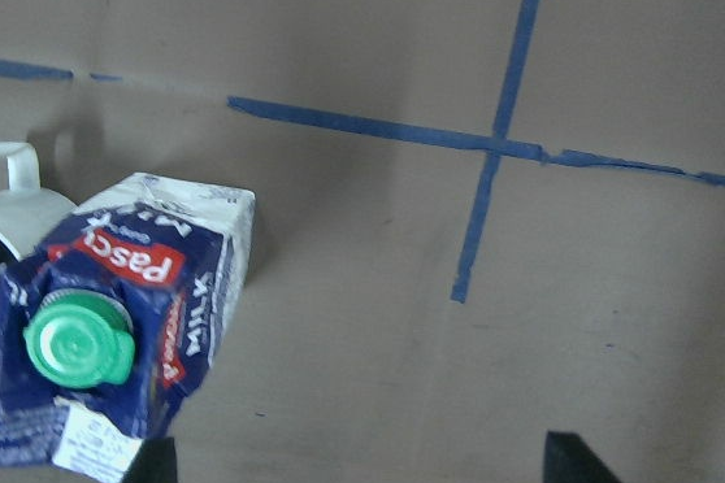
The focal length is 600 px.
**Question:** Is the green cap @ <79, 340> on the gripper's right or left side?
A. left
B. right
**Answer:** A. left

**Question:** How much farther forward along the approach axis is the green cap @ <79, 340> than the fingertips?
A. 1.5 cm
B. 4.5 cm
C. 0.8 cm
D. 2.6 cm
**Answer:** B. 4.5 cm

